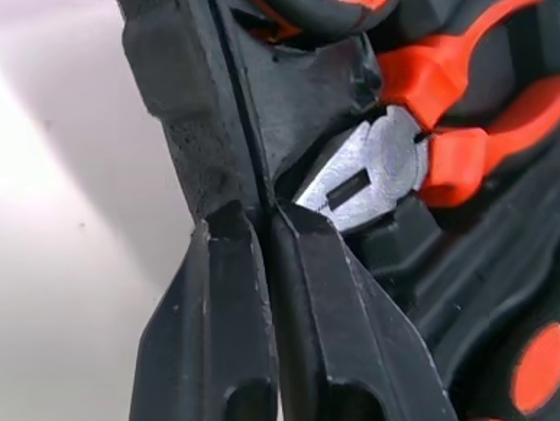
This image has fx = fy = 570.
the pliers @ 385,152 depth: 126 millimetres.
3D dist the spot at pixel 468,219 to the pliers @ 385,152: 31 millimetres.
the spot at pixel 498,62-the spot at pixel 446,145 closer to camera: The spot at pixel 446,145.
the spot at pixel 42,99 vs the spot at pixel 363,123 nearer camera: The spot at pixel 363,123.
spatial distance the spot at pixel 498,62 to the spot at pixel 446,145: 43 millimetres.
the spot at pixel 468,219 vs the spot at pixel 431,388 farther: The spot at pixel 468,219.
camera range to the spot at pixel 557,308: 143 millimetres.
